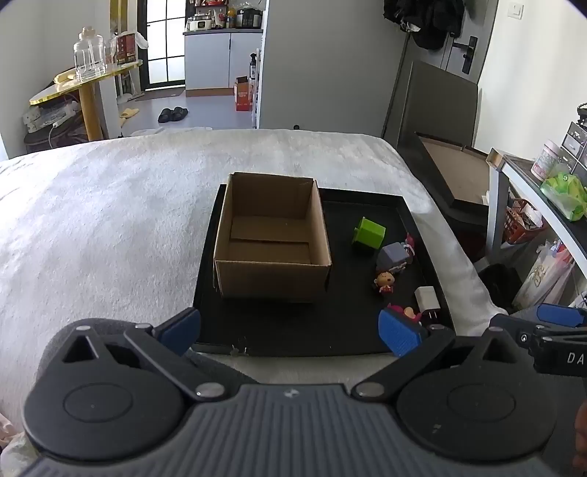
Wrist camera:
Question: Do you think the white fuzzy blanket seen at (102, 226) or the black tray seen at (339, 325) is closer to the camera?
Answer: the black tray

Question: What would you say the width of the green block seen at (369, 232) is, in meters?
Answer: approx. 0.054 m

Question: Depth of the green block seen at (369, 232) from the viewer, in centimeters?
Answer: approx. 46.1 cm

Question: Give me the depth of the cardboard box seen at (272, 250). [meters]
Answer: approx. 0.455 m

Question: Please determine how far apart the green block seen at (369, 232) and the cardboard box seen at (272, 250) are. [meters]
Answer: approx. 0.172 m

